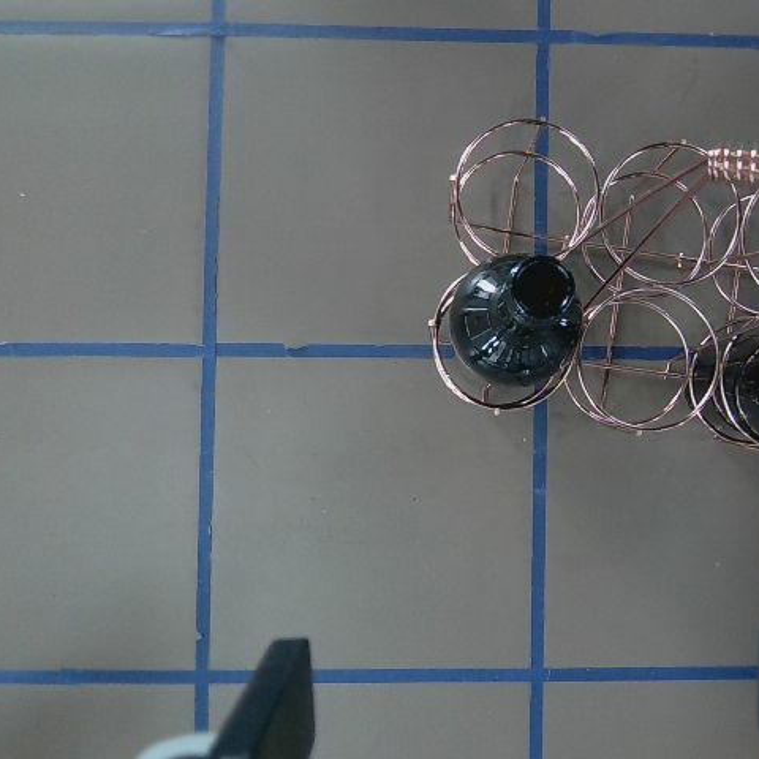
**Question:** how far is the hand from the bottle at [516, 309] at the finger tips
Measure in mm.
**Answer:** 158 millimeters

